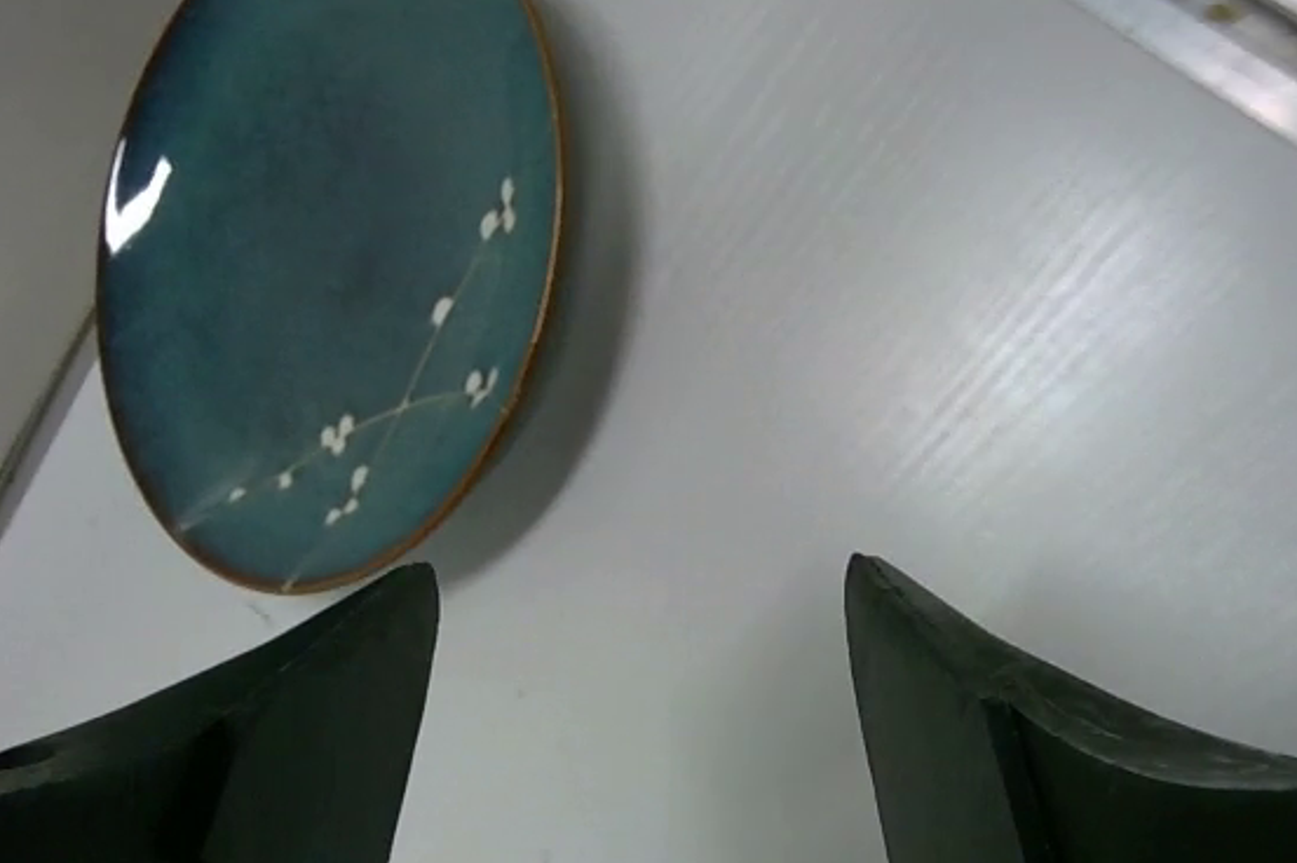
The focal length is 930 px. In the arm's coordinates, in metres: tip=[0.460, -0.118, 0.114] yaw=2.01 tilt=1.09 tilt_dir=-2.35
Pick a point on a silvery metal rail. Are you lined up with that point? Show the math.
Silvery metal rail: pixel (1232, 10)
Where the gripper would land if lowered vertically: (842, 574)
Offset right in the image ≈ 0.087 m
Offset up in the image ≈ 0.113 m
Image right, in the arm's axes = (cos(yaw), sin(yaw)) = (cos(2.01), sin(2.01)) = (-0.425, 0.905)
Image up, in the arm's axes = (-sin(yaw), cos(yaw)) = (-0.905, -0.425)
Move = offset right × image right + offset up × image up = 0.087 × (-0.425, 0.905) + 0.113 × (-0.905, -0.425) = (-0.139, 0.031) m
Target = tip + move = (0.460, -0.118) + (-0.139, 0.031) = (0.321, -0.087) m
Distance to move = √((-0.139)² + 0.031²) = 0.142 m
Lined up (within 0.02 m)? 0.142 ≥ 0.02, so no
